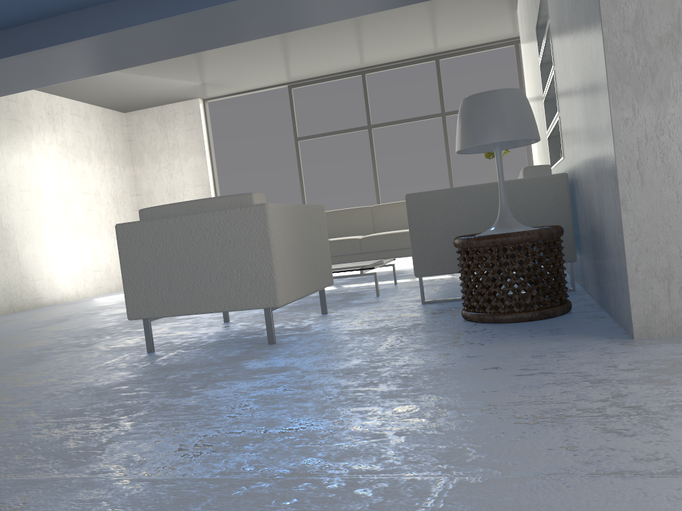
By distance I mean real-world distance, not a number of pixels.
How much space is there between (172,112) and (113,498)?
7834 mm

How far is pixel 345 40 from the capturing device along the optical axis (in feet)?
21.1

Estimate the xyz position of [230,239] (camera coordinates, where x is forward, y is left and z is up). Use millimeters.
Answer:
(2493, 465, 66)

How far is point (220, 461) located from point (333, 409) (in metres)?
0.35

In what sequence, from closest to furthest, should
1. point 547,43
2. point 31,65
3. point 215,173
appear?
point 31,65, point 547,43, point 215,173

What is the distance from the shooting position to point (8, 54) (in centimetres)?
77

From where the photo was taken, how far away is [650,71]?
1.75 meters

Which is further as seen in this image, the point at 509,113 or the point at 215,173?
the point at 215,173

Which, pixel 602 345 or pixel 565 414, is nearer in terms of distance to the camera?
pixel 565 414

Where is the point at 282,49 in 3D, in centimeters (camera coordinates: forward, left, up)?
(649, 64, 226)

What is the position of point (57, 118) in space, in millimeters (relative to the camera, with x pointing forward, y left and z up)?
(7171, 3441, 1662)

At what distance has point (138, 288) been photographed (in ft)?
8.63

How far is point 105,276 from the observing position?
25.3 ft

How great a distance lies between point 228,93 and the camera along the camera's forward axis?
8.08m

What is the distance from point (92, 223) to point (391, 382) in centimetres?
683

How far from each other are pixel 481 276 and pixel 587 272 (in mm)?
689

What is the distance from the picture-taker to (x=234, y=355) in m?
2.35

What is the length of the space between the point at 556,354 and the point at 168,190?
24.3 feet

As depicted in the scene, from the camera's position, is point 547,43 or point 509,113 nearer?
point 509,113

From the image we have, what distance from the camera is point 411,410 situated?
1393 millimetres

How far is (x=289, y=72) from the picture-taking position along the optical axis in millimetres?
7441

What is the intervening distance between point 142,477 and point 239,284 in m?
1.36

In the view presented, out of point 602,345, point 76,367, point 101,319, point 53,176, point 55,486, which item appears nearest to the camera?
point 55,486
